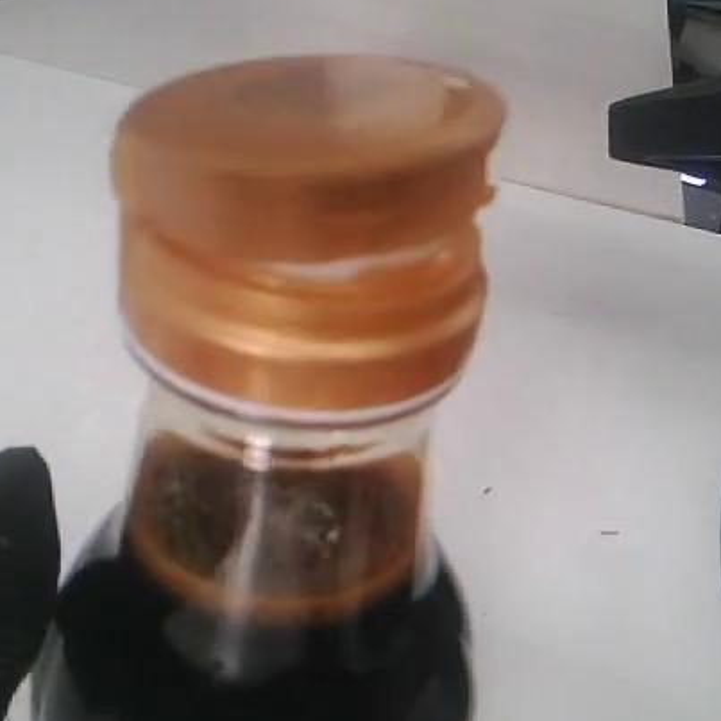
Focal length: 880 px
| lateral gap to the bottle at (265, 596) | Left by 1.5 centimeters |
